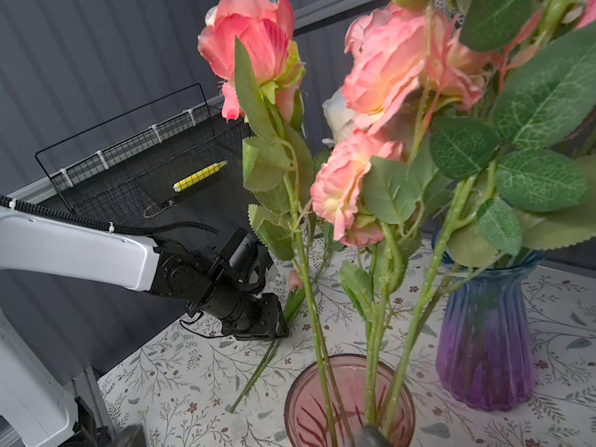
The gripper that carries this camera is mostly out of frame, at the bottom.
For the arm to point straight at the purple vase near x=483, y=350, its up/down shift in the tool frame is 17.1 centimeters down.
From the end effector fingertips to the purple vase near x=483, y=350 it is 39.1 centimeters.
